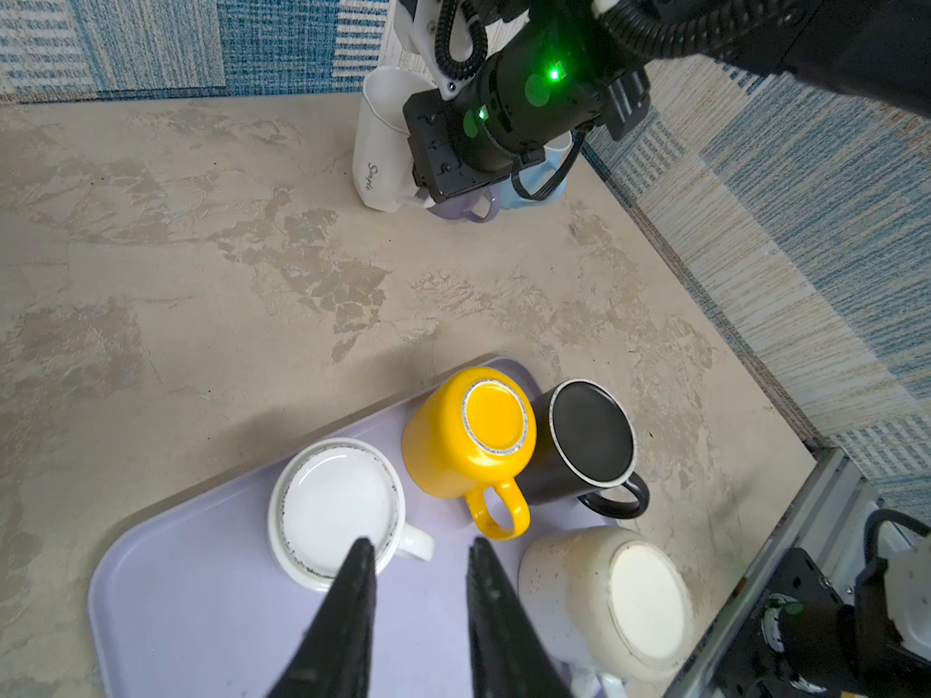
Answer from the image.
Operator: In a mirrored copy of the camera image, which side of the black mug at (585, 452) would the white mug at (337, 500) appear on: left or right?
A. right B. left
Robot: A. right
Operator: If the white mug at (337, 500) were pulled directly toward the black mug at (585, 452), would it move to the right or left in the image?
A. right B. left
Robot: A. right
Operator: Suppose the photo fades out column by column, beginning on the left. Is the lavender tray at (201, 616) gone before the middle of the picture?
A. yes B. no
Robot: A. yes
Operator: Which side edge of the image is the lavender tray at (201, 616) close to, right or left?
A. right B. left
Robot: B. left
